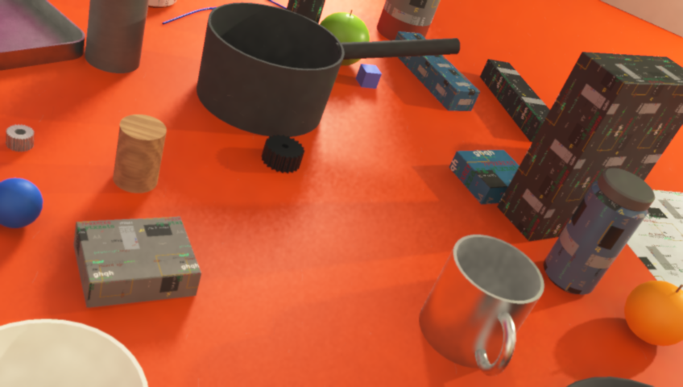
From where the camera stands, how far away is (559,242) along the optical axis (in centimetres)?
75.0

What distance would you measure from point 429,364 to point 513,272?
119 millimetres

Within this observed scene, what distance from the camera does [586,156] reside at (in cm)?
74.8

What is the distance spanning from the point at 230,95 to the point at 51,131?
0.655 ft

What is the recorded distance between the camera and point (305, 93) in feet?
2.64

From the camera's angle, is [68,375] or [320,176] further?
[320,176]

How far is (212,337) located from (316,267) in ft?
0.46

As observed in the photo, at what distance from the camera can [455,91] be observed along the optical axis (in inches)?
39.86

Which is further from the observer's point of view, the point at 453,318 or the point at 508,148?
the point at 508,148

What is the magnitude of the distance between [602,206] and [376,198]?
243 mm

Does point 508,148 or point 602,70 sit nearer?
point 602,70

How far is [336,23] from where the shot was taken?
0.99 m

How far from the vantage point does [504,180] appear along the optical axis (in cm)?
85.7

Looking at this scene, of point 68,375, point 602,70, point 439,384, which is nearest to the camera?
point 68,375

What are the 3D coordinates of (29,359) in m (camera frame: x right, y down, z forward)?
(-0.219, 0.116, 0.480)

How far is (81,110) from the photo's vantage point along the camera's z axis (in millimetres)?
756

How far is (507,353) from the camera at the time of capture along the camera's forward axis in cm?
56.1

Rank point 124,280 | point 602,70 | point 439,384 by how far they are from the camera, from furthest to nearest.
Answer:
point 602,70, point 439,384, point 124,280

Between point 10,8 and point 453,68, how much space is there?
632mm

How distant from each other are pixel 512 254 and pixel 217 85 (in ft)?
1.29

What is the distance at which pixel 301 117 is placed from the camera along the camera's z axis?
828 mm

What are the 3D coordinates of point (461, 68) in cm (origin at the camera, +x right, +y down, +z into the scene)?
(20.7, -21.6, 118.1)

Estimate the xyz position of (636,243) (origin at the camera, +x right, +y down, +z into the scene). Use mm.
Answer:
(381, 65, 885)
